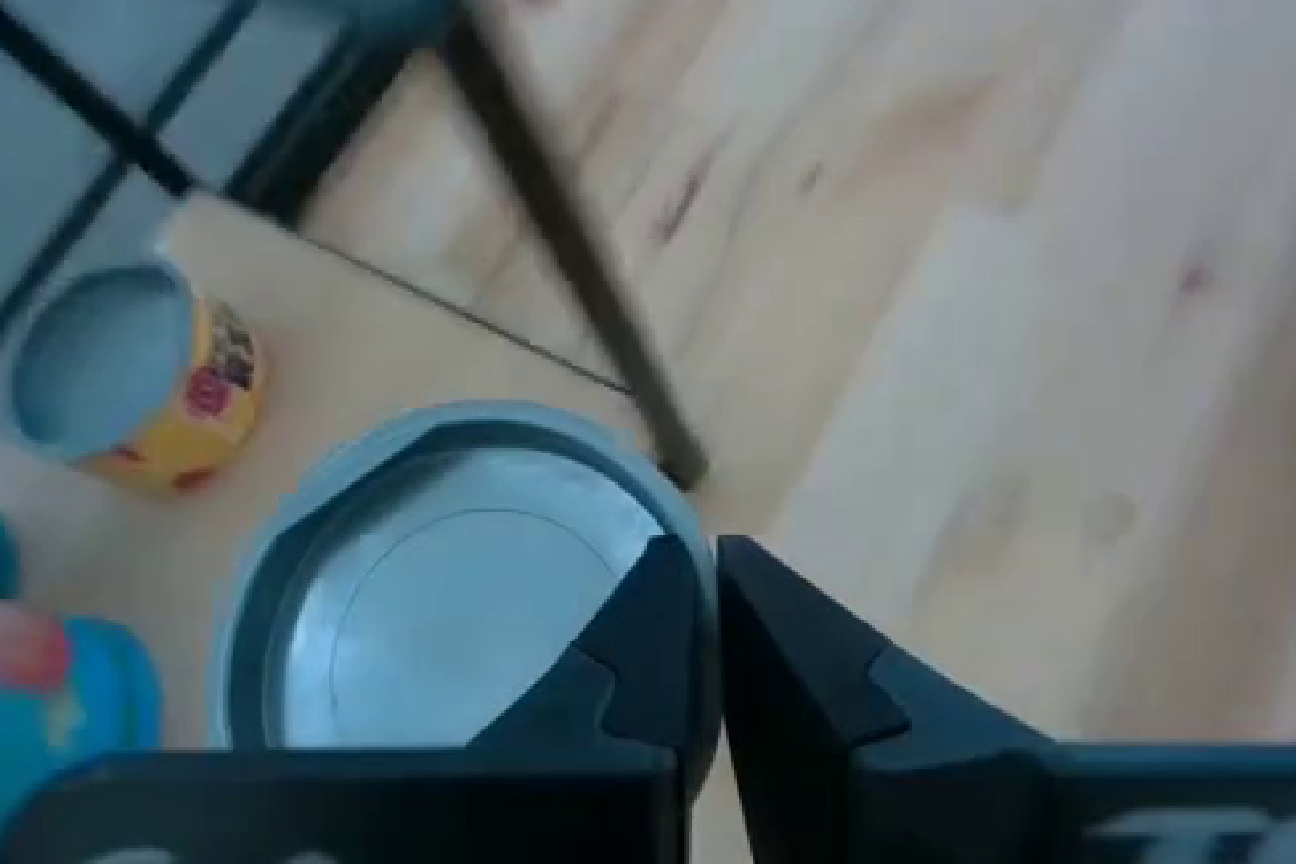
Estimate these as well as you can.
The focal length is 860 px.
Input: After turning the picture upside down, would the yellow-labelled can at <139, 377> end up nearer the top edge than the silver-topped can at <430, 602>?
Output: No
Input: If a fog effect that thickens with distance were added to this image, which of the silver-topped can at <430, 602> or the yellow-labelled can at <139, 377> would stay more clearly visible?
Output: The silver-topped can
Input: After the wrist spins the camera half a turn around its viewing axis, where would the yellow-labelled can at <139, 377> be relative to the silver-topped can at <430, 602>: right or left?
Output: Right
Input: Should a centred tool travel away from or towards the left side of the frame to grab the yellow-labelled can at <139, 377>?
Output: Towards
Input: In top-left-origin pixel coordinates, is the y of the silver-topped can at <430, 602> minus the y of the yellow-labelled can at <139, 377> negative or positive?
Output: Positive
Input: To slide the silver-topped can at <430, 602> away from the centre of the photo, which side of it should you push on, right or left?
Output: Right
